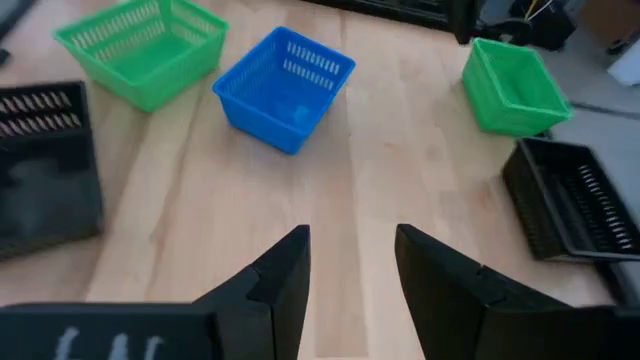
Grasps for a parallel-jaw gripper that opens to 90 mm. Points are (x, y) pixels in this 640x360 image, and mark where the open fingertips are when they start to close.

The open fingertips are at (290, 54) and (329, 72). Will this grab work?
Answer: No

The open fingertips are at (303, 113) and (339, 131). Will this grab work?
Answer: Yes

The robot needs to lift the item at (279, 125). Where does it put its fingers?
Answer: [[317, 106], [338, 116]]

